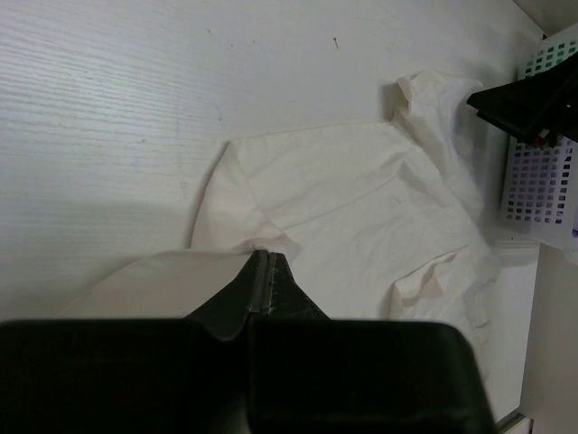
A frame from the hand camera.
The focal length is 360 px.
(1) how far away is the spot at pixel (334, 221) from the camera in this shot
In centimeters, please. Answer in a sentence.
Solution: The spot at pixel (334, 221) is at a depth of 33.2 cm.
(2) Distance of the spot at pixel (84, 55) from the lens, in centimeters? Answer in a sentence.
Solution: The distance from the camera to the spot at pixel (84, 55) is 20.3 cm.
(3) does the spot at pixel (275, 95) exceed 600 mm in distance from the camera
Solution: No.
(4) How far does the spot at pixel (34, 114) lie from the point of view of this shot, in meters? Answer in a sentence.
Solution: The spot at pixel (34, 114) has a depth from the camera of 0.192 m.
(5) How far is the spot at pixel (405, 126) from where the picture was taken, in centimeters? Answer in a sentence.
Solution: The estimated depth of the spot at pixel (405, 126) from the camera is 38.4 cm.
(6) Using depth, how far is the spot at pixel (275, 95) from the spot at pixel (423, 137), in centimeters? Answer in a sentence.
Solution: A string stretched from the spot at pixel (275, 95) to the spot at pixel (423, 137) would measure 20.1 cm.
